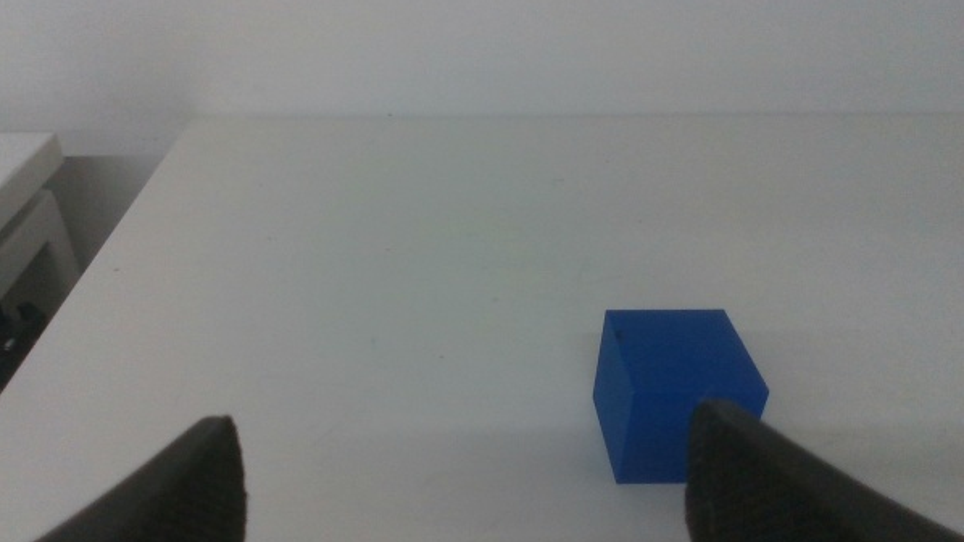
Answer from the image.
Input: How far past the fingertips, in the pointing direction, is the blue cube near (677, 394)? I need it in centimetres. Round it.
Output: 13
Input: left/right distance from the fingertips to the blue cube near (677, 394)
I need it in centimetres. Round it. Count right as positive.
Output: 8
